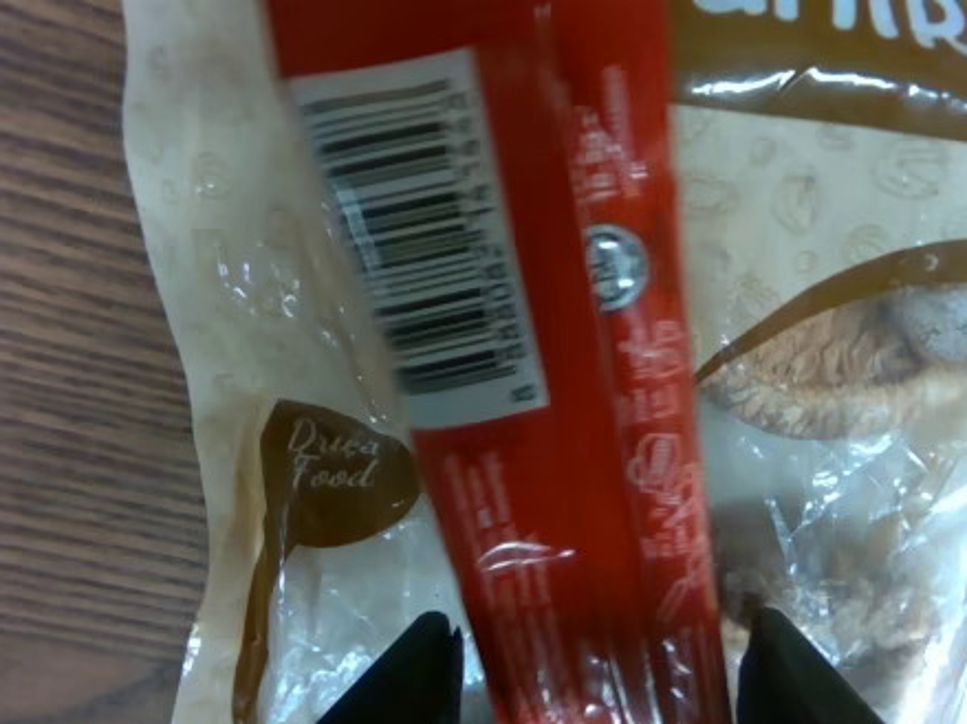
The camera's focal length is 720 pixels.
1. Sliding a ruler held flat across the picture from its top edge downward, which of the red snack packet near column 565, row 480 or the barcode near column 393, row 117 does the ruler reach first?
the barcode
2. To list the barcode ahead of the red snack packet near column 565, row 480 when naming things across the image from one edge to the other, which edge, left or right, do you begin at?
left
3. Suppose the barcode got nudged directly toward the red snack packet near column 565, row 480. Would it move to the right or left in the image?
right
